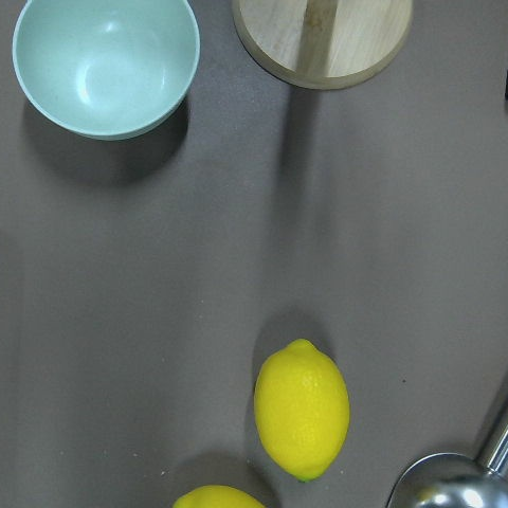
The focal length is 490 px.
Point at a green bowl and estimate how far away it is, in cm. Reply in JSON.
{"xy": [106, 68], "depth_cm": 40.0}
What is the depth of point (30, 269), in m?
0.384
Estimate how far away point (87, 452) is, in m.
0.367
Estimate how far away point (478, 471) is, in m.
0.347
